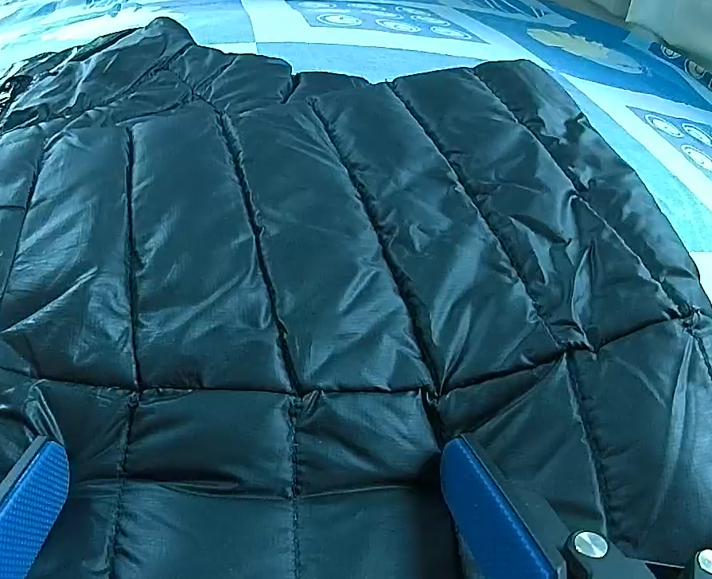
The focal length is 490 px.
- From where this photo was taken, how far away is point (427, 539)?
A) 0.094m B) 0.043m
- A) 0.094m
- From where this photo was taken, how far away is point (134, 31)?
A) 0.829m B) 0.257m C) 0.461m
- B) 0.257m
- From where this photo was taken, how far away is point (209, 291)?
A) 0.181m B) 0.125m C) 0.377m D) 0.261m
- B) 0.125m
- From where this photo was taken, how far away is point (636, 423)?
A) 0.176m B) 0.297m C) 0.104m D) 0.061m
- C) 0.104m
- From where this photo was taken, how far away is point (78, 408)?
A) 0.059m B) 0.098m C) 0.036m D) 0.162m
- B) 0.098m
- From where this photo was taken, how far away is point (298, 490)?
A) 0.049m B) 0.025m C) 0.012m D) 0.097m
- D) 0.097m
